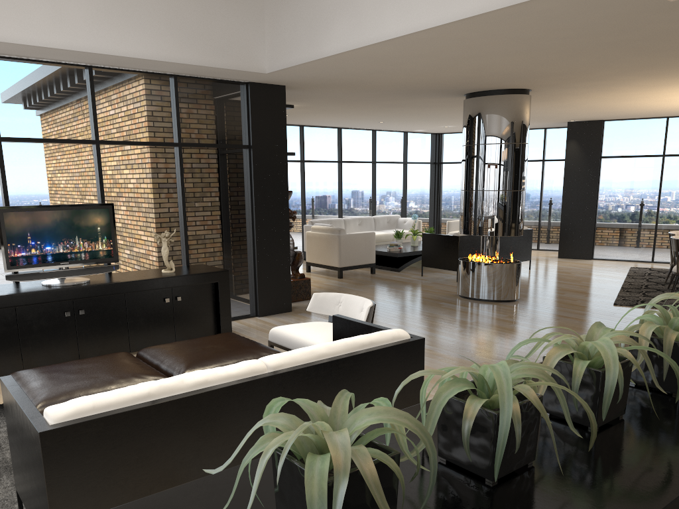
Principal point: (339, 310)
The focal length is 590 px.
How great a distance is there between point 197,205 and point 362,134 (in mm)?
7178

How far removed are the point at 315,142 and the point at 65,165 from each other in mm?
7146

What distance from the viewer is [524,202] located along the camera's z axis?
770 centimetres

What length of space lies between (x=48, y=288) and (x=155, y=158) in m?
1.88

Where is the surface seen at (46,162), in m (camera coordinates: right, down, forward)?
(-2.78, -1.41, 5.56)

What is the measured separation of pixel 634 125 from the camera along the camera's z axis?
11208 millimetres

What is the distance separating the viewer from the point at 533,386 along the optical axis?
4.00 ft

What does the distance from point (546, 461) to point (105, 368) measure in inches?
125

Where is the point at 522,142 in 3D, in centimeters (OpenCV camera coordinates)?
(234, -215, 748)

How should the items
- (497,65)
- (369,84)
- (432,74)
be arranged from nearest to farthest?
(497,65)
(432,74)
(369,84)

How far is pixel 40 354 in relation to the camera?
5.15 meters

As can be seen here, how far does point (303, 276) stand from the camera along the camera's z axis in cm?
817

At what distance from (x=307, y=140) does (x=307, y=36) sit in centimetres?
661

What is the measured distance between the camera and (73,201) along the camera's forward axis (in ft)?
18.9

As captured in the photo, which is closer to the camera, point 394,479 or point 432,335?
point 394,479

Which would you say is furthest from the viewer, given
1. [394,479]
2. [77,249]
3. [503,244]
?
[503,244]

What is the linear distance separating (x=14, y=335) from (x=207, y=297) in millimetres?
1799

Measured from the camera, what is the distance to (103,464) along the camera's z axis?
2.31 metres

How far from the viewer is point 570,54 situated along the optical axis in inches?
209

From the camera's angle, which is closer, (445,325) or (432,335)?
(432,335)

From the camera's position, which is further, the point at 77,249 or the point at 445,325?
the point at 445,325

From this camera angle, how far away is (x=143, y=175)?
242 inches

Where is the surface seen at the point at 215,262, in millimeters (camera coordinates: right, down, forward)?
(-1443, -558, 6831)
